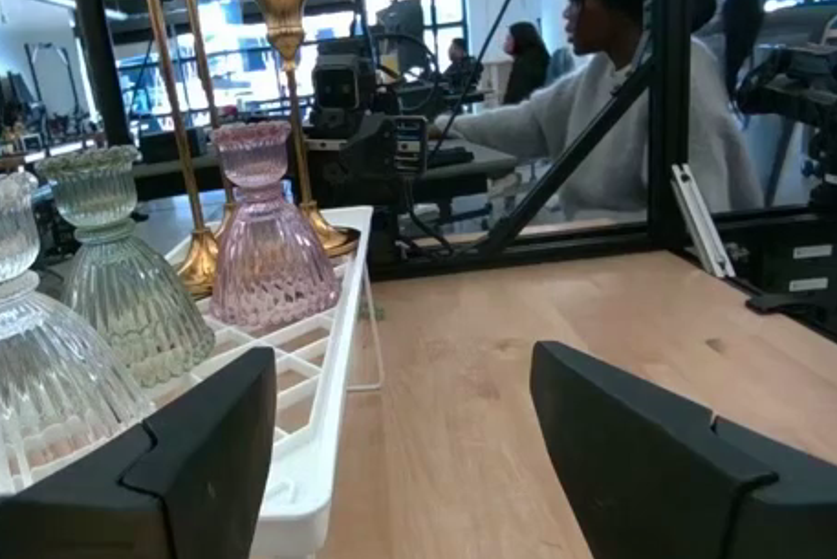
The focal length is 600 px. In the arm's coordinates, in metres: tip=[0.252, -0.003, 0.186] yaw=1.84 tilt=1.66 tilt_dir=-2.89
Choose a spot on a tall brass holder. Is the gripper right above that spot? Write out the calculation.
Tall brass holder: pixel (279, 4)
Where the gripper would land: below the image
Error right in the image: about -0.034 m
Error up in the image: about 0.267 m
Image right, in the arm's axes = (cos(yaw), sin(yaw)) = (cos(1.84), sin(1.84)) = (-0.266, 0.964)
Image up, in the arm's axes = (-sin(yaw), cos(yaw)) = (-0.964, -0.266)
Move = error right * image right + error up * image up = -0.034 * (-0.266, 0.964) + 0.267 * (-0.964, -0.266) = (-0.248, -0.104) m
Goal = tip + move = (0.252, -0.003) + (-0.248, -0.104) = (0.004, -0.107) m
Distance to move = sqrt((-0.248)^2 + (-0.104)^2) = 0.269 m
Lined up (within 0.02 m)? 0.269 >= 0.02, so no
